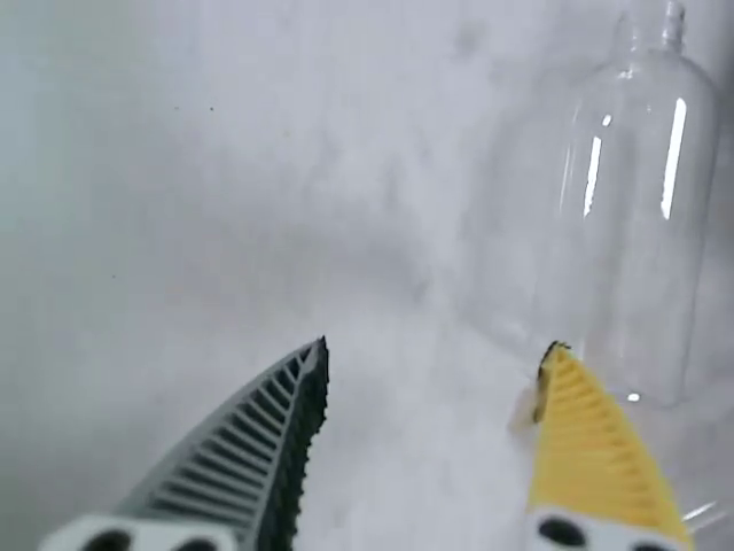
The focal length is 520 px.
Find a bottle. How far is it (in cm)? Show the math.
Pixel: (623, 246)
Edge pixels: (557, 186), (707, 208)
Size in the image = sqrt((707 - 557)^2 + (208 - 186)^2) = 152 px
Physical size ≈ 4.9 cm
Depth = focal length * physical size / size in the image = 520 * 4.9 / 152 = 16.8 cm
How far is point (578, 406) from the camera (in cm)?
10.5
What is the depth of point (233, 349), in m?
0.177
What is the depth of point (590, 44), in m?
0.175
